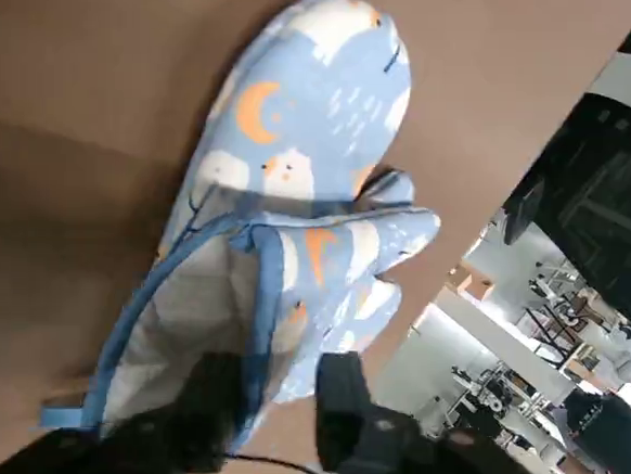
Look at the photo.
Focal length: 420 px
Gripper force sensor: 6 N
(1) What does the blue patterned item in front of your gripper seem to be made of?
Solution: Quilted fabric
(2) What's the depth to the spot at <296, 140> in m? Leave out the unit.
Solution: 0.181
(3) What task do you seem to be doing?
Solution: Handling oven mitts
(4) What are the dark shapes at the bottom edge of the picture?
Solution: They are the fingers of your gripper.
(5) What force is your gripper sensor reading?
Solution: 6 N
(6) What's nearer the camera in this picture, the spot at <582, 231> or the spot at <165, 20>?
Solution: spot at <165, 20>
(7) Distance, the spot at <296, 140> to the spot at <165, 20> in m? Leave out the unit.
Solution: 0.067
